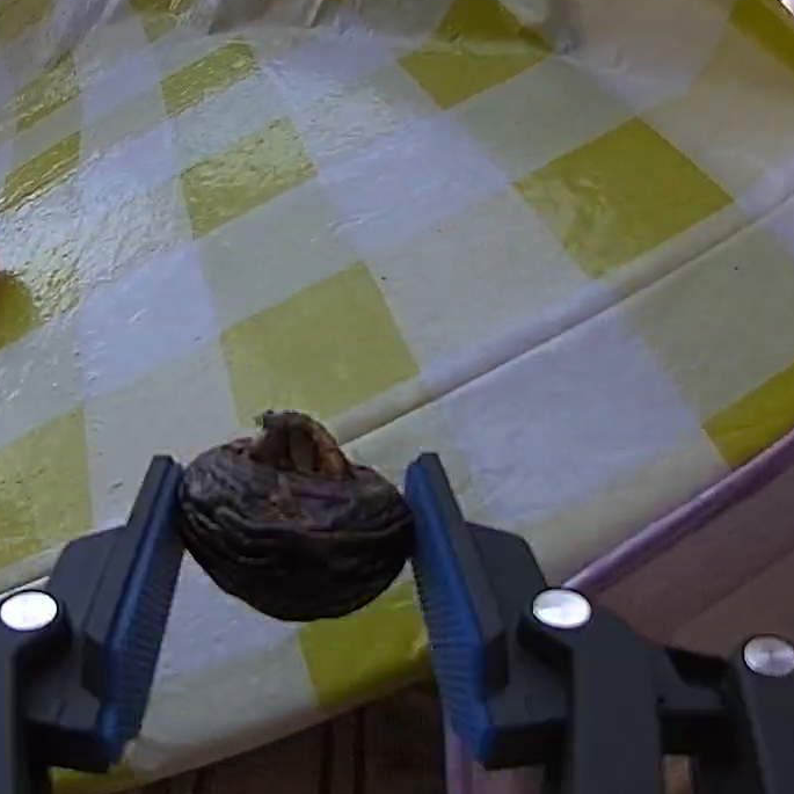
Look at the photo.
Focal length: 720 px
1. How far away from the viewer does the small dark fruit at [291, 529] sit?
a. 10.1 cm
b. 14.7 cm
a
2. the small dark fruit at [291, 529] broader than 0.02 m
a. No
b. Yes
b
